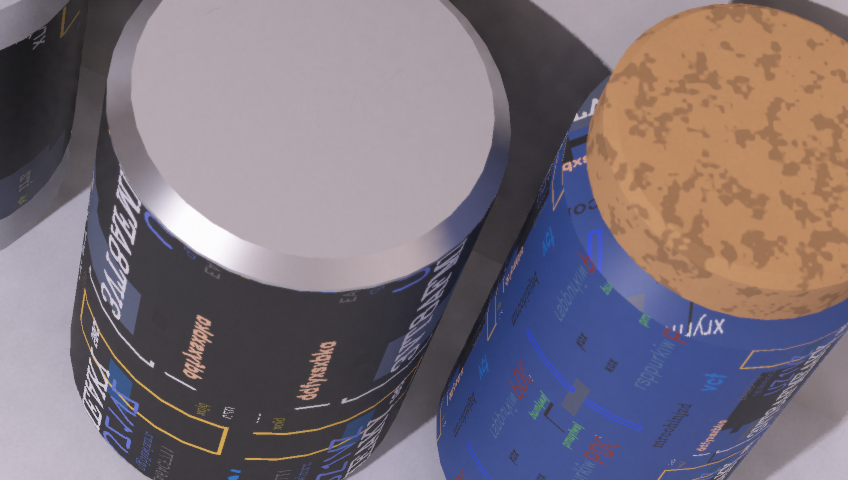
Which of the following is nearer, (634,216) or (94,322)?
(634,216)

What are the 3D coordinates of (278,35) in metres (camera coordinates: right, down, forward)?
(-0.026, -0.037, 0.421)

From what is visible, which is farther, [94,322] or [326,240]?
[94,322]

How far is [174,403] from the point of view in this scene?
0.454m

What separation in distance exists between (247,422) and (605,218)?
0.308 ft

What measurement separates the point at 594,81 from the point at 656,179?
8.1 cm

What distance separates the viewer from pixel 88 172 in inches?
20.68

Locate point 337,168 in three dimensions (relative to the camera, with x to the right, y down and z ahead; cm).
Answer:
(-1.5, -1.3, 41.0)

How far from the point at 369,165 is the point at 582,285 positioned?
0.142ft

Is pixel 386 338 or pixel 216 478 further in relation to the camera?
pixel 216 478

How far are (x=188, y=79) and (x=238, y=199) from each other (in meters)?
0.025

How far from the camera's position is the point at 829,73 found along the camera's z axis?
0.406m

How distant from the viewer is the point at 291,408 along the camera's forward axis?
17.57 inches

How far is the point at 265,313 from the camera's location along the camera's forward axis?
1.349 ft

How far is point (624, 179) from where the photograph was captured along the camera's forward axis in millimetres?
388

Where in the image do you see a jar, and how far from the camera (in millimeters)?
[668, 263], 388 millimeters

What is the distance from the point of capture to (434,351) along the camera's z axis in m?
0.521

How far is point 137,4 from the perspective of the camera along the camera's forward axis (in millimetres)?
509
